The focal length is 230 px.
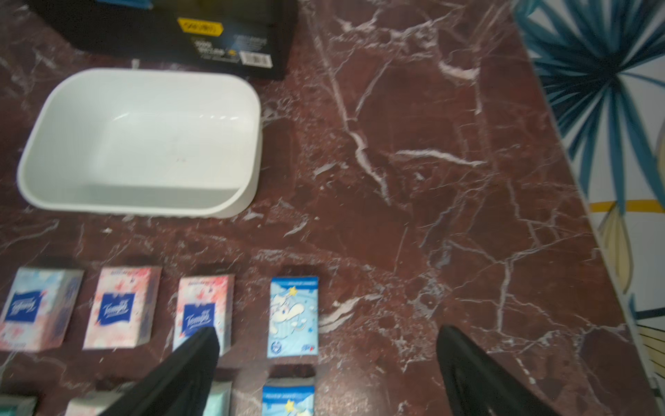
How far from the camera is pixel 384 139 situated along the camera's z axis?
1.126 feet

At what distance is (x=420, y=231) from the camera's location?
0.308 m

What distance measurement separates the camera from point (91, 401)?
23.7 centimetres

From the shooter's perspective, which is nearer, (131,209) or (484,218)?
(131,209)

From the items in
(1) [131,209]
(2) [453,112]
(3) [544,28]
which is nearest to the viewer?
(1) [131,209]

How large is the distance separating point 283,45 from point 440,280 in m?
0.359

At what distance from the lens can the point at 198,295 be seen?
25.1cm

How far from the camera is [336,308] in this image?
0.280 meters

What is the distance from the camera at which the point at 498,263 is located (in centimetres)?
30.0

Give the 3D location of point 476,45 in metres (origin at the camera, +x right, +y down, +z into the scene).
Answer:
(0.257, -0.253, 0.398)

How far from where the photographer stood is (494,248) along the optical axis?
30.5 centimetres

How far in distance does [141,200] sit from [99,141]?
11.0 centimetres

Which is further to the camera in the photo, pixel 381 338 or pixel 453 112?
pixel 453 112

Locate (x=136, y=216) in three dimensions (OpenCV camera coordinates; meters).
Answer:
(-0.244, 0.014, 0.301)

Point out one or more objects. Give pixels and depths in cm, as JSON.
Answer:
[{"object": "light blue packet", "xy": [293, 316], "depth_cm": 25.0}]

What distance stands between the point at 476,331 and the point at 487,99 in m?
0.318

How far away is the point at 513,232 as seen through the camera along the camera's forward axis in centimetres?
31.1

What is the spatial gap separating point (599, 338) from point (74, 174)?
0.682m
